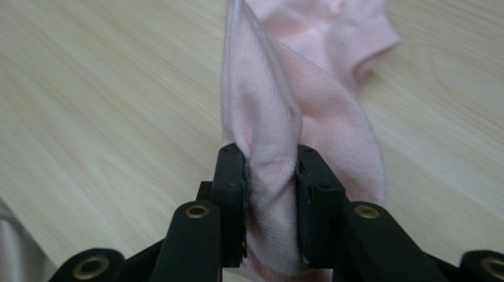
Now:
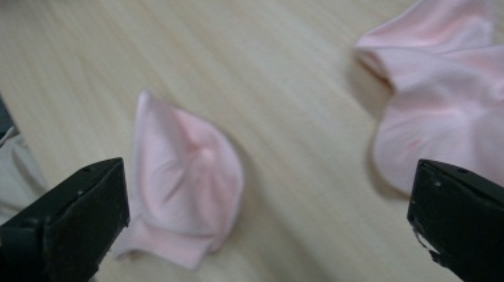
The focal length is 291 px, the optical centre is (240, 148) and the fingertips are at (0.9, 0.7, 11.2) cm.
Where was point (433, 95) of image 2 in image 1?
[288, 19]
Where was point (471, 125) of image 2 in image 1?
[323, 38]
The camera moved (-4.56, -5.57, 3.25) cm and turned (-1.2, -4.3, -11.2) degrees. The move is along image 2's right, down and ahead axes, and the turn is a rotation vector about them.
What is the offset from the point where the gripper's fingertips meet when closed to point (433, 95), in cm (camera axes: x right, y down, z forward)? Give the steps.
Match in image 1: (288, 19)
Lens distortion: small
Without the rotation = (288, 19) rotated by (1.2, 4.3, 11.2) degrees = (337, 23)
Parallax in x = 337 - 433 = -96 px
Pixels from centre = 337 - 240 = 97 px
Depth = (focal length · move right - pixels from centre · move ahead) / parallax = (291 · (-4.56) - 97 · 3.25) / (-96) = (-1326.96 - 315.25) / (-96) = -1642.21 / (-96) = 17.1 cm
Right of the camera = (x - centre x) · depth / focal length = (433 - 240) · 17.1 / 291 = 11.3 cm
Down from the camera = (y - centre y) · depth / focal length = (95 - 148) · 17.1 / 291 = -3.1 cm
Offset = (right, down, depth) - fingertips = (11.3, -3.1, 17.1) - (0.9, 0.7, 11.2) = (10.4, -3.8, 5.9) cm
Between the fingers? no
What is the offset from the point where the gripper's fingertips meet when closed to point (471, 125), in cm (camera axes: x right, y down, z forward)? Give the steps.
Match in image 1: (323, 38)
Lens distortion: small
Without the rotation = (323, 38) rotated by (1.2, 4.3, 11.2) degrees = (369, 49)
Parallax in x = 369 - 471 = -102 px
Pixels from centre = 369 - 240 = 129 px
Depth = (focal length · move right - pixels from centre · move ahead) / parallax = (291 · (-4.56) - 129 · 3.25) / (-102) = (-1326.96 - 419.25) / (-102) = -1746.21 / (-102) = 17.1 cm
Right of the camera ≈ 13.7 cm
Down from the camera ≈ -1.4 cm
Offset = (right, down, depth) - fingertips = (13.7, -1.4, 17.1) - (0.9, 0.7, 11.2) = (12.8, -2.1, 5.9) cm
Between the fingers? no
